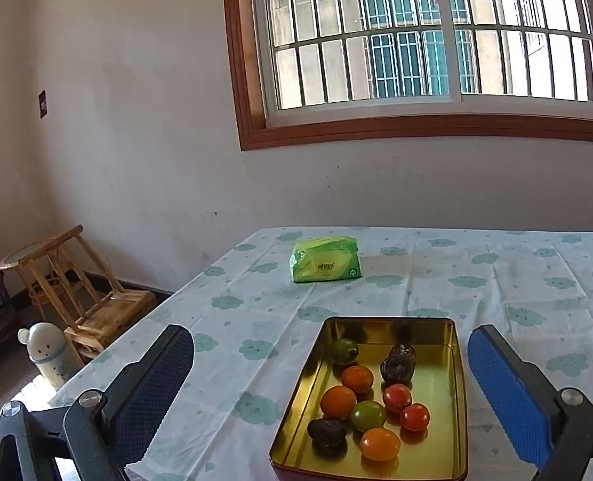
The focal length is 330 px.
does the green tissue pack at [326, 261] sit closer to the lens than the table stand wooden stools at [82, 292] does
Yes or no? yes
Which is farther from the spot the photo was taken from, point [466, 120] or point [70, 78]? point [70, 78]
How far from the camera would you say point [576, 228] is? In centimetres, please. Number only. 77.1
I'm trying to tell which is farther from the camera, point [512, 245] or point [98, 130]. point [98, 130]
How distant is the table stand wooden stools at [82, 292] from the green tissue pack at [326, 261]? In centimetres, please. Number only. 125.6
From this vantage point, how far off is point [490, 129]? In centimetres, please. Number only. 80.4
